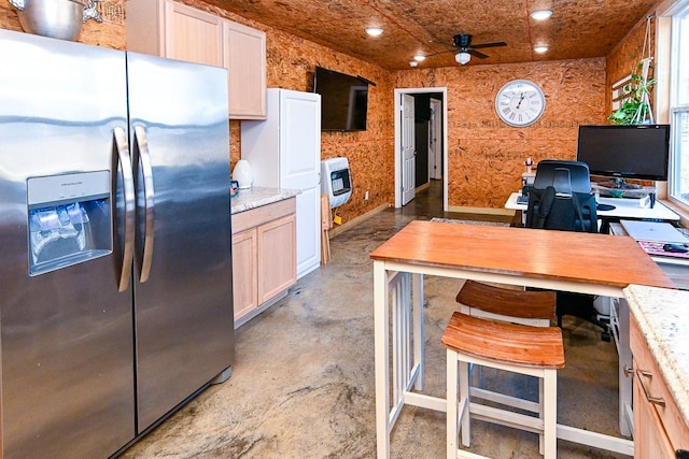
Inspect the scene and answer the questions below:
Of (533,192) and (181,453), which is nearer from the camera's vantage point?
(181,453)

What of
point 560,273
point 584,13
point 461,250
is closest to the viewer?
point 560,273

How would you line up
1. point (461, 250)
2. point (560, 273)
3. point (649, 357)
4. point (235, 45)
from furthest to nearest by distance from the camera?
point (235, 45) > point (461, 250) > point (560, 273) > point (649, 357)

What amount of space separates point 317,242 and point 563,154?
446cm

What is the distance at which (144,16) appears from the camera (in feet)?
9.64

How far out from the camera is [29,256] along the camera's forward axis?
62.3 inches

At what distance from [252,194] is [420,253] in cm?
216

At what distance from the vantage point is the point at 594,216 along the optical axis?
10.1ft

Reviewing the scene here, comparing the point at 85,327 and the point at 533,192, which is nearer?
the point at 85,327

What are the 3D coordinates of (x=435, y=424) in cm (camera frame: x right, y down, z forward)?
(42, 91, 226)

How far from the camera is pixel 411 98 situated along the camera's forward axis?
28.7 feet

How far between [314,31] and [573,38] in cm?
287

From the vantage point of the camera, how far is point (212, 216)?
2.38 meters

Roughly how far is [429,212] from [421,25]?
12.3 feet

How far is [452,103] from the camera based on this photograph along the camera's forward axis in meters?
7.75

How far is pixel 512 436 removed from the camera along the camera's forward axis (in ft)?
7.08

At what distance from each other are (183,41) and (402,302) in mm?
2133

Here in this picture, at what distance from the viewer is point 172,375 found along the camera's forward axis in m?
2.22

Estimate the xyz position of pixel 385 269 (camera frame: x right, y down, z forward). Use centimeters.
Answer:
(16, 15, 186)

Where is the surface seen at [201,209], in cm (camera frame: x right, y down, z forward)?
(-68, -10, 230)

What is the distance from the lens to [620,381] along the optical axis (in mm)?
2156

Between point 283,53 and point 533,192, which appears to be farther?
point 283,53

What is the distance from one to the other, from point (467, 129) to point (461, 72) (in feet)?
2.92
